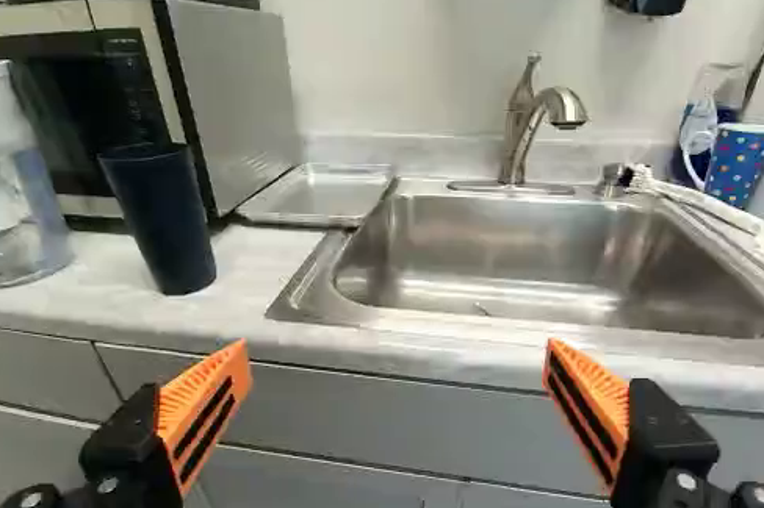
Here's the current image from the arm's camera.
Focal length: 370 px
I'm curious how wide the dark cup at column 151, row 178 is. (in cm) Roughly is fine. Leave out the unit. 8
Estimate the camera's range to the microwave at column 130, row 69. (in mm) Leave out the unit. 457
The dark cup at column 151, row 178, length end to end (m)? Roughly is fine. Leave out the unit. 0.18
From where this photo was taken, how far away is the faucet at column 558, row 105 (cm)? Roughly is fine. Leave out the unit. 53
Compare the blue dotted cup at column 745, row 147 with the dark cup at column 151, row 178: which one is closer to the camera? dark cup
